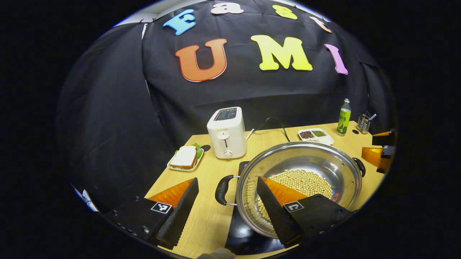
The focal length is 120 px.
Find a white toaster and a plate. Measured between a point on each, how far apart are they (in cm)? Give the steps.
White toaster: at (226, 132), depth ≈ 36.8 cm
Plate: at (187, 170), depth ≈ 37.5 cm
Gap in the image plane ≈ 21.3 cm
Depth gap = 37.5 - 36.8 = 0.7 cm
Straight-line distance = √(gap in the image plane² + depth gap²) = √(21.3² + 0.7²) = 21.3 cm
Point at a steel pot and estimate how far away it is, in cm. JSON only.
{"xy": [317, 156], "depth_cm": 23.5}
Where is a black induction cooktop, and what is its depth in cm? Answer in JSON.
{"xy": [241, 165], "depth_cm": 33.0}
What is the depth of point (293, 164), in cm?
26.0
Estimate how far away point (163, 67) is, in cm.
52.9
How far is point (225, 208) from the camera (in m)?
0.235
